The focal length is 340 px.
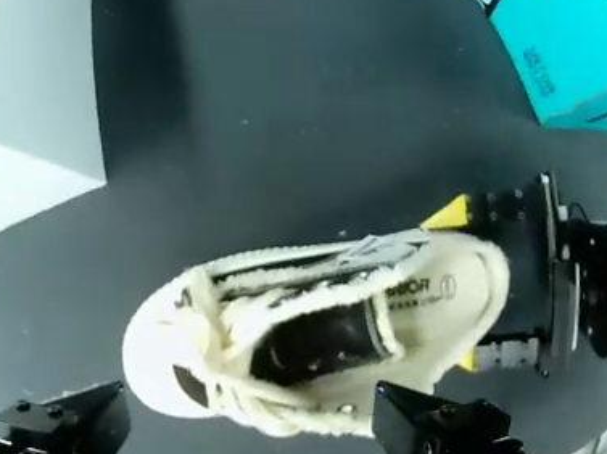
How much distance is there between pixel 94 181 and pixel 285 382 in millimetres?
192

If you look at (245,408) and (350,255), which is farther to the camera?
(350,255)

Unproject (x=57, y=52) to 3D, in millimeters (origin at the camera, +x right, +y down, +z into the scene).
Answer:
(-165, -134, 172)

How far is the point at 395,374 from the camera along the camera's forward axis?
17.1 centimetres

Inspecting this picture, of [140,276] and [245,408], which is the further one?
[140,276]

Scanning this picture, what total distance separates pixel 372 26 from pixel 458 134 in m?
0.117

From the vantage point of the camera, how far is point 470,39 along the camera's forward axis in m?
0.269

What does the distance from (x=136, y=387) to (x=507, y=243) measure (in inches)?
12.02

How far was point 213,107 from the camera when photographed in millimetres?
244

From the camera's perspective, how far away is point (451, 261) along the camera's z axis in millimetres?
218

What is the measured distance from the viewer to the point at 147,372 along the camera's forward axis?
0.579 feet

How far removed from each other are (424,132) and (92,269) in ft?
0.926

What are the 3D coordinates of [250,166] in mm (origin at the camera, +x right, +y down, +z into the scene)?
(-37, -44, 243)

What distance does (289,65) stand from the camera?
252mm

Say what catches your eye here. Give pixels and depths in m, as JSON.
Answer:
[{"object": "shoe", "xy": [313, 332], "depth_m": 0.168}]

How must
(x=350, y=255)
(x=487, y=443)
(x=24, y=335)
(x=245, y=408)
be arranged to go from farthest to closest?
(x=24, y=335) > (x=350, y=255) > (x=245, y=408) > (x=487, y=443)

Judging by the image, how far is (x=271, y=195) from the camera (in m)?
0.242

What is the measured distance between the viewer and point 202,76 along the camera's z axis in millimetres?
246
